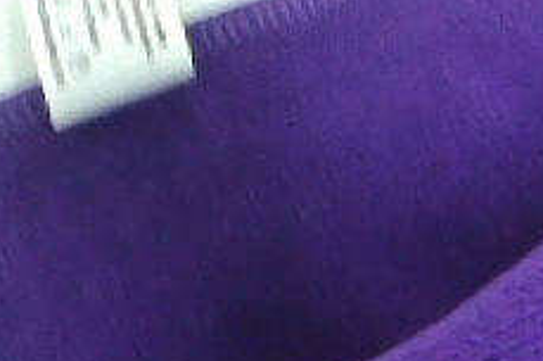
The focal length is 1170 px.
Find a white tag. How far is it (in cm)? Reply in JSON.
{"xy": [107, 34], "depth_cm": 20.0}
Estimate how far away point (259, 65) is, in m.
0.208
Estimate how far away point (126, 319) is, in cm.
20.0
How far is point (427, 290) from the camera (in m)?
0.207
